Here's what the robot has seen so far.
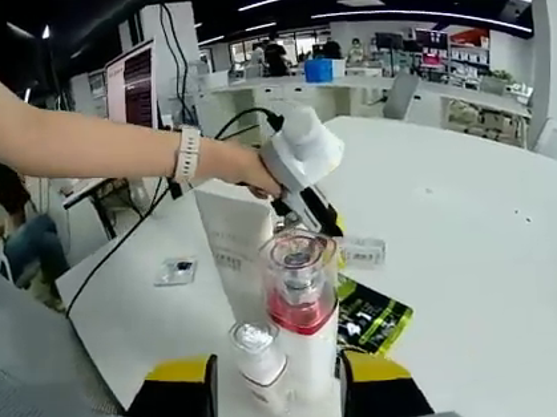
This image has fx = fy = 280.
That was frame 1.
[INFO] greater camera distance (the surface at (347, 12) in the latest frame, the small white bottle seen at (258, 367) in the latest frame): The surface at (347, 12) in the latest frame.
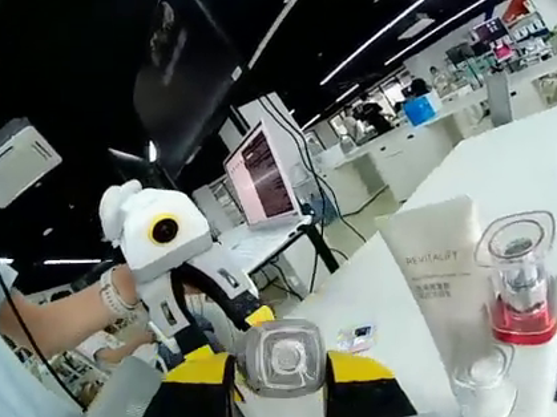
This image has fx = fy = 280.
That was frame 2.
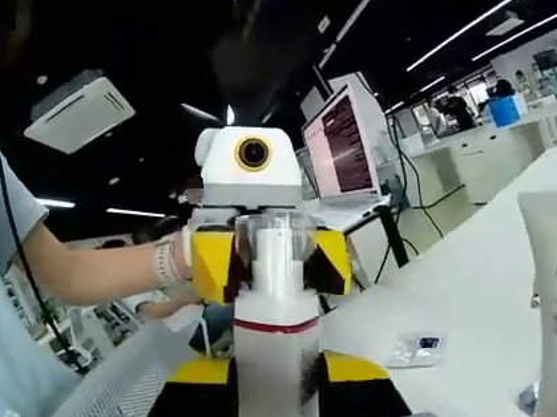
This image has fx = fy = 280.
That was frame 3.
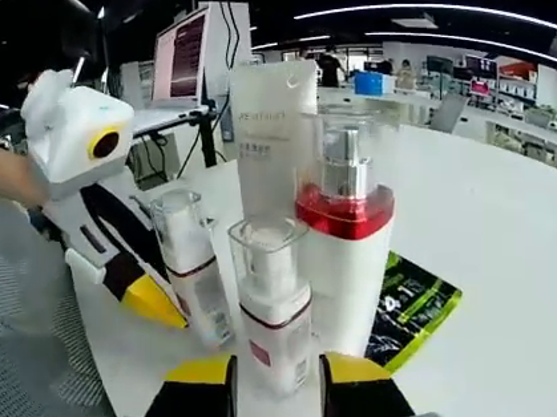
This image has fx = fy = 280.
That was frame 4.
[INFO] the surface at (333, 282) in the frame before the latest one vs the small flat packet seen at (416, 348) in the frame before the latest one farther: The small flat packet seen at (416, 348) in the frame before the latest one.
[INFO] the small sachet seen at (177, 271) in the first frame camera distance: 39 centimeters.
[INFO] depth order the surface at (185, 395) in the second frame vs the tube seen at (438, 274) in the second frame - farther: The tube seen at (438, 274) in the second frame.
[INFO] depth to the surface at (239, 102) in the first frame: 374 centimeters.
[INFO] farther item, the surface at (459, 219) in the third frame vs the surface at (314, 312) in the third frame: The surface at (459, 219) in the third frame.
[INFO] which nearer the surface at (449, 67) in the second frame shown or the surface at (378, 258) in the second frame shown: The surface at (378, 258) in the second frame shown.
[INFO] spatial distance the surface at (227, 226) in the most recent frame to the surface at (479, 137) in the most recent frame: 226 centimeters.
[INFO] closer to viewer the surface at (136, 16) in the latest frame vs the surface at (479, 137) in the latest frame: The surface at (136, 16) in the latest frame.
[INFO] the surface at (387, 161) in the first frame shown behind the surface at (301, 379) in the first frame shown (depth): 48 centimeters.
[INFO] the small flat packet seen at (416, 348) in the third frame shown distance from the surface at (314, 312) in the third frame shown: 24 centimeters.
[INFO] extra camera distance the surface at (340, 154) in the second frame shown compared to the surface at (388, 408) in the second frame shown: 377 centimeters.
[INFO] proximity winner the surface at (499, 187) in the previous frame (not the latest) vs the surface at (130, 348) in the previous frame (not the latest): The surface at (130, 348) in the previous frame (not the latest).
